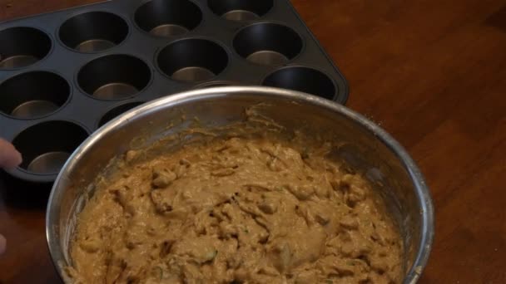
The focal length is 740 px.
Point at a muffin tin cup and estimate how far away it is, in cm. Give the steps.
Position in the image: (47, 149)
Edge pixels: (12, 174), (78, 124)
Size in pixels = √((78 - 12)² + (174 - 124)²) = 83 px
Real size ≈ 7.0 cm
Distance from the camera = focal length · real size / size in pixels = 740 · 7.0 / 83 = 62.4 cm
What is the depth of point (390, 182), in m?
0.533
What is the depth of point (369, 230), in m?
0.517
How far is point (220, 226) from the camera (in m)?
0.505
